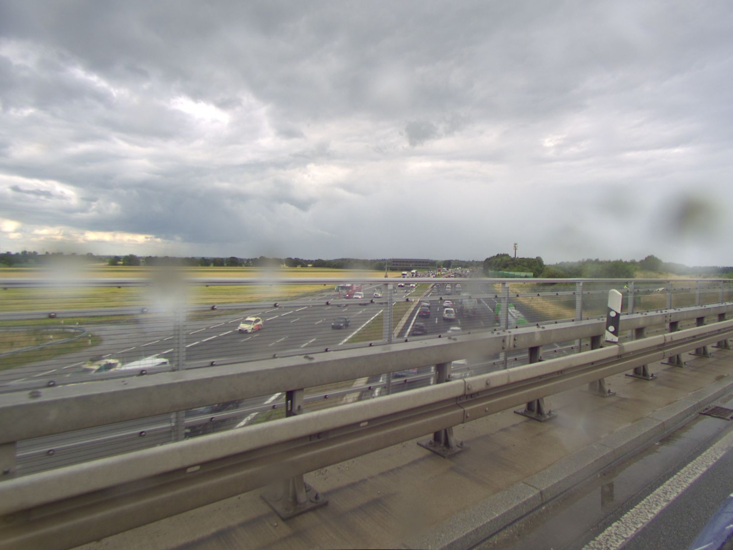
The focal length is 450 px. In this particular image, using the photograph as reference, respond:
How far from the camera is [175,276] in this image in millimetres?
3219

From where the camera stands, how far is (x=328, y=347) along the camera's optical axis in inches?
1953

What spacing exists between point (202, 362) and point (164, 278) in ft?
132

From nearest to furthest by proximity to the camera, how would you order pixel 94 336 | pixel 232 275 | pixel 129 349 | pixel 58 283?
pixel 58 283
pixel 232 275
pixel 129 349
pixel 94 336

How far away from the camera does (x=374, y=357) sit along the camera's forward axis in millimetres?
39104

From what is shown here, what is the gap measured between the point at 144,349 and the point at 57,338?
1296cm

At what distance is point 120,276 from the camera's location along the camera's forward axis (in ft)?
9.83

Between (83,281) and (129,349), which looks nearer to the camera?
(83,281)

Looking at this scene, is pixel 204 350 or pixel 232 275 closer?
pixel 232 275

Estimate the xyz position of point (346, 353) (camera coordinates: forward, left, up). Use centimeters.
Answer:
(4221, 181, -698)

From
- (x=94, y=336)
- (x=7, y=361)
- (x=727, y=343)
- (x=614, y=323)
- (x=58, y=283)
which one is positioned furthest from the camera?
(x=94, y=336)

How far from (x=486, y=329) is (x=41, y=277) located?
14.1ft

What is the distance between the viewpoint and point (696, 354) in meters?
7.52

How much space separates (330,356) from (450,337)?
61.6 feet

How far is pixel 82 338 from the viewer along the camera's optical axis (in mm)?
50427

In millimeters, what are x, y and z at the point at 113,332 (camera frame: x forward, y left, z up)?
(2959, 1614, -349)

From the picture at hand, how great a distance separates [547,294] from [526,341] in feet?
161

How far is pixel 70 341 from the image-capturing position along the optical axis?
1903 inches

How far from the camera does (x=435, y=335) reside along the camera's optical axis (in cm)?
5686

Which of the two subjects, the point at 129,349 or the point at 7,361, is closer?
the point at 7,361

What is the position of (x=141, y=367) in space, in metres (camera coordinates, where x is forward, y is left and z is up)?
(30.74, 14.89, -5.91)

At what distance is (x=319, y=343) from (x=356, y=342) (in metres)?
5.79

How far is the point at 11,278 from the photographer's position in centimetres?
266
